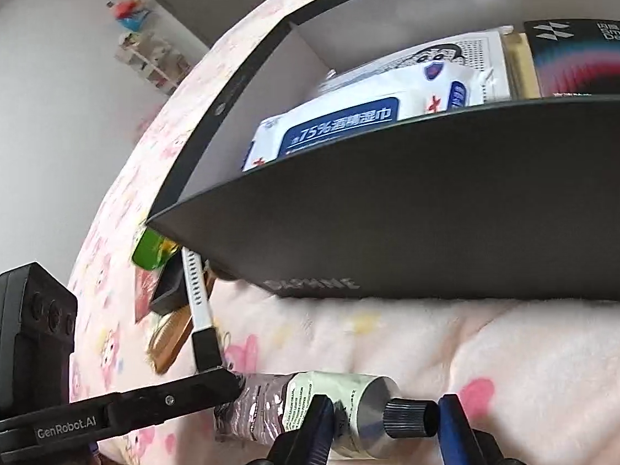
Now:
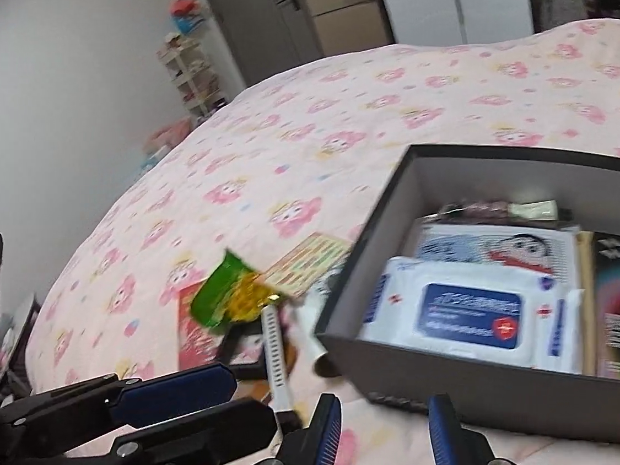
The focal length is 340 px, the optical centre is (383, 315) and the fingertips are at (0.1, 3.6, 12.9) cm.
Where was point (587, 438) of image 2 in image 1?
[572, 294]
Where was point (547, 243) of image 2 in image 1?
[459, 46]
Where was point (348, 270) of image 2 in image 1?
[197, 147]
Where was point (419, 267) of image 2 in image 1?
[285, 118]
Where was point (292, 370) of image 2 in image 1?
[212, 288]
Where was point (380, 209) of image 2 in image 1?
[242, 80]
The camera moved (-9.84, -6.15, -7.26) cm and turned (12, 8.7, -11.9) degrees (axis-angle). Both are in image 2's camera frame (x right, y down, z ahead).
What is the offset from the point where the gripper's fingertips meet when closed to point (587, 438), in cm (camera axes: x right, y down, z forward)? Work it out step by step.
In image 1: (572, 294)
Lens distortion: too large to triangulate
Estimated depth: about 21.2 cm
Right of the camera: about 15.5 cm
Down from the camera: about 9.4 cm
From the fingertips = (right, down, depth) - fingertips = (15.5, 9.4, 21.2) - (0.1, 3.6, 12.9) = (15.4, 5.8, 8.3) cm
Between the fingers? no
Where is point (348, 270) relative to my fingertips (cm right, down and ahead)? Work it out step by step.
In image 1: (197, 147)
Lens distortion: too large to triangulate
Estimated depth: about 24.5 cm
Right of the camera = (x - centre x) * depth / focal length = (348 - 383) * 24.5 / 340 = -2.5 cm
Down from the camera = (y - centre y) * depth / focal length = (270 - 315) * 24.5 / 340 = -3.2 cm
From the fingertips = (right, down, depth) - fingertips = (-2.5, -3.2, 24.5) - (0.1, 3.6, 12.9) = (-2.6, -6.8, 11.6) cm
Between the fingers? no
